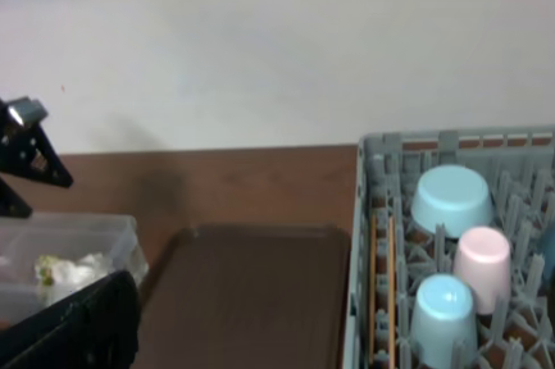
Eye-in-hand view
The pink cup at [482, 269] is roughly 6.0 cm across.
Physically, the pink cup at [482, 269] is about 10.2 cm in length.
Between the pink cup at [482, 269] and the brown tray at [242, 314], the object deeper in the scene is the brown tray.
